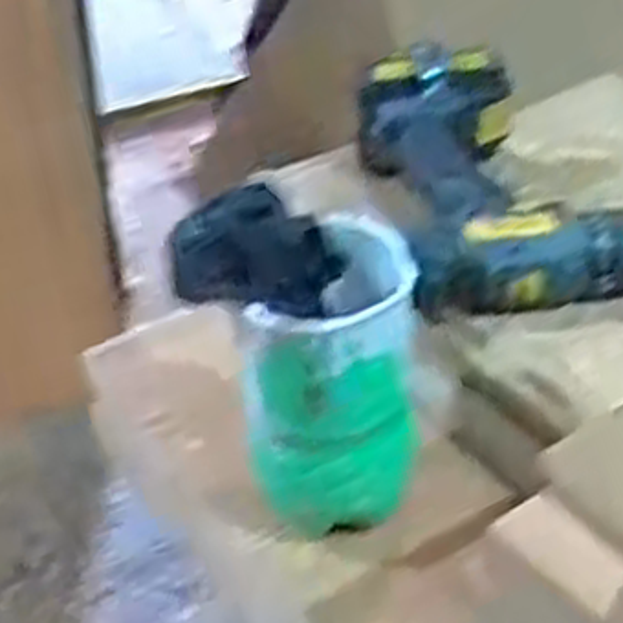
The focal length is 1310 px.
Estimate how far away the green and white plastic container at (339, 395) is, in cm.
69.8
